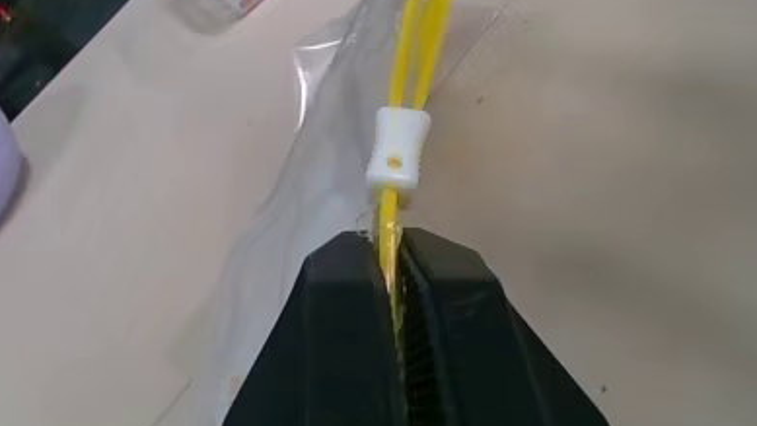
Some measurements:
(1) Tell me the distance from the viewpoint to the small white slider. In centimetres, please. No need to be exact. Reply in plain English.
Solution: About 10 cm.
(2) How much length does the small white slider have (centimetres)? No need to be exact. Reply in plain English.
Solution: Maybe 1 cm.
